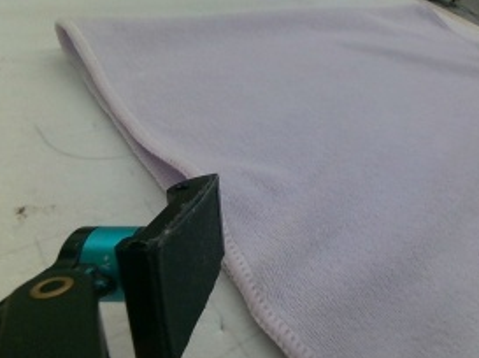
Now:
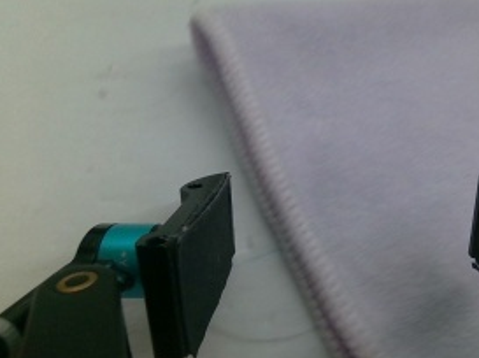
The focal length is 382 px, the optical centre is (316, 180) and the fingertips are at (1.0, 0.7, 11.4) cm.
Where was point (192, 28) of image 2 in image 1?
[57, 30]
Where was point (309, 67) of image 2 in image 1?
[147, 63]
